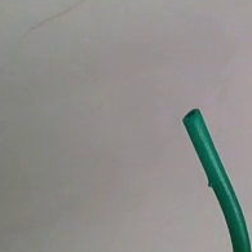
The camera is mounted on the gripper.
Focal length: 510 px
The distance between the lens and pixel [78, 30] is 7.2 in.
The distance between the lens and pixel [69, 206] is 6.6 in.
distance from pixel [69, 206] to pixel [78, 30] is roughly 2.4 in
The picture puts pixel [25, 69] at a depth of 6.9 in.
Seen from the camera, pixel [102, 190] lies at a depth of 6.8 in.
Pixel [14, 246] sits 6.3 in from the camera.
The scene depth at pixel [215, 244] is 7.1 in.
